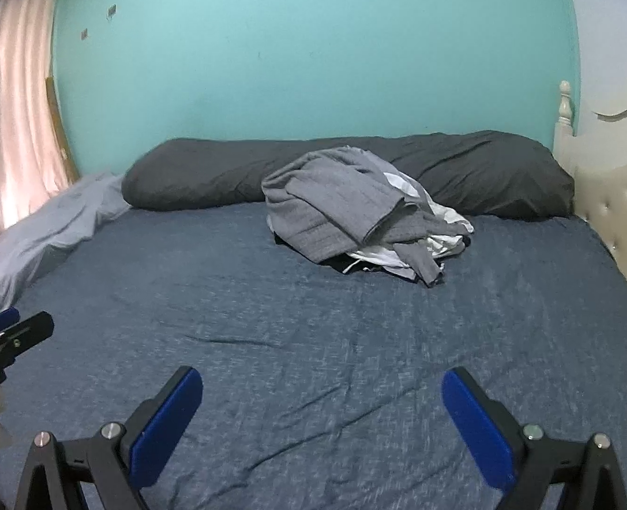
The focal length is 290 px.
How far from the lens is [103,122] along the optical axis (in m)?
1.037

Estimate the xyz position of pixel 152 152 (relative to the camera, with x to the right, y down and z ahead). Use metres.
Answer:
(-0.651, -0.431, 0.995)

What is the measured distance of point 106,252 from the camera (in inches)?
32.23

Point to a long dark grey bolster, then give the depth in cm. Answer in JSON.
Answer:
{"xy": [489, 171], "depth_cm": 76.9}

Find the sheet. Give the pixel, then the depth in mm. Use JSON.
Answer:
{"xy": [278, 331], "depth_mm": 513}

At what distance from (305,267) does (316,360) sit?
267mm

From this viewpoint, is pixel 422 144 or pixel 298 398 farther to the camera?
pixel 422 144

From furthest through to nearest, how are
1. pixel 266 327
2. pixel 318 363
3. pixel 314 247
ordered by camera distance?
pixel 314 247, pixel 266 327, pixel 318 363

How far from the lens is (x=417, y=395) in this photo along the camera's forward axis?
0.379 m

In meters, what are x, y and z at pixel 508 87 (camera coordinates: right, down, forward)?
(0.713, -0.658, 0.762)

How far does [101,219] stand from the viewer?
100.9 cm

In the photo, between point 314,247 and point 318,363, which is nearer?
point 318,363

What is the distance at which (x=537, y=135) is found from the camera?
82.1cm

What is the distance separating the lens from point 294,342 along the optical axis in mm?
490

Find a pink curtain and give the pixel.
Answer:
(1, 129)

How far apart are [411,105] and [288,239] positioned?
0.692m

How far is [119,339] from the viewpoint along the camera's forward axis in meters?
0.498

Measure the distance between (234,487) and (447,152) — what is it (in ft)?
3.305

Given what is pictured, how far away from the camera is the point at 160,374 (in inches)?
16.88

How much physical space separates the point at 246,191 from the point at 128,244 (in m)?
0.454
